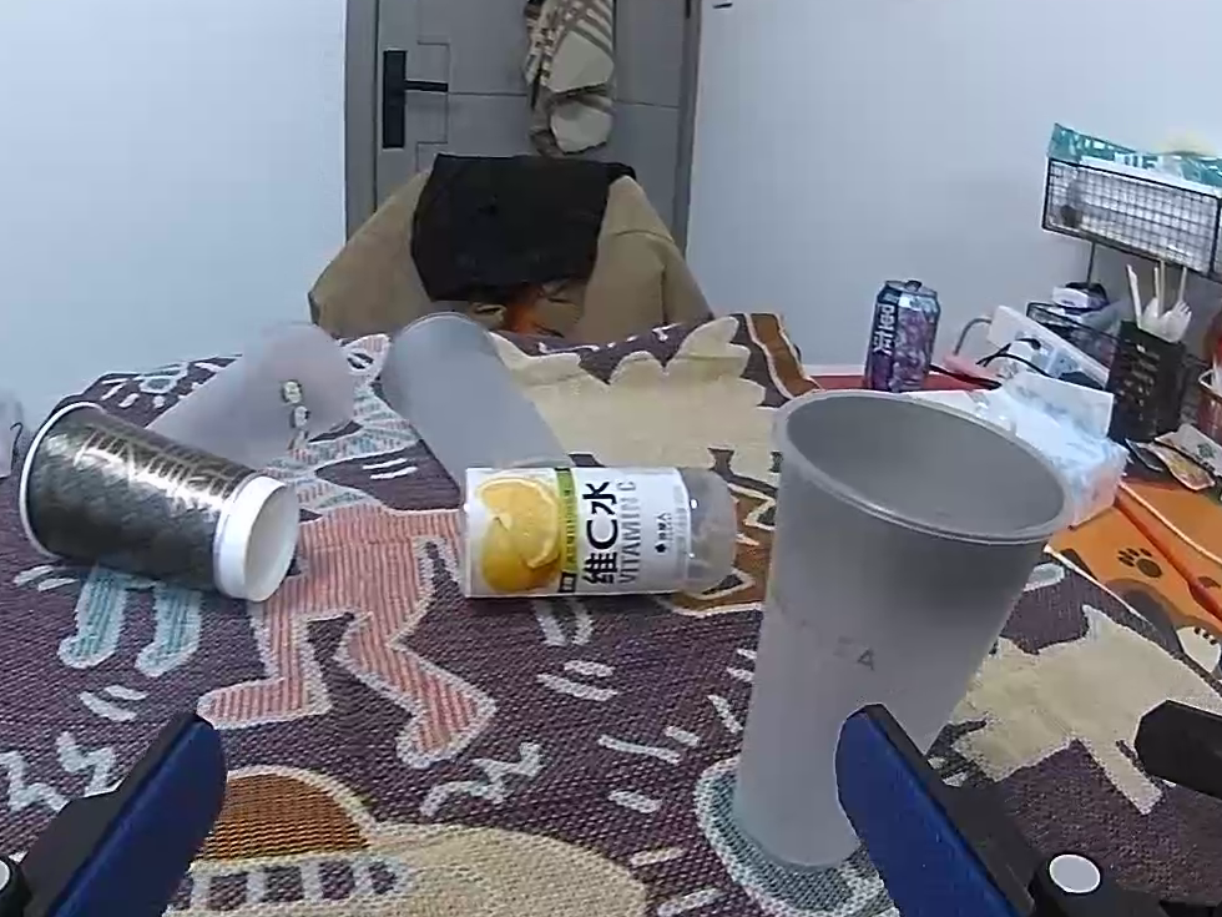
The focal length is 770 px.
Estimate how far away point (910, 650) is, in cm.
17.3
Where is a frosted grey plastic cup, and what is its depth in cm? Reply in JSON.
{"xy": [875, 613], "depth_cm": 17.2}
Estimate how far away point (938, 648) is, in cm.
17.2
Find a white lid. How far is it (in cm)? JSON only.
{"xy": [256, 540], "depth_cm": 34.6}
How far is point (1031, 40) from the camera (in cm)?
82.5
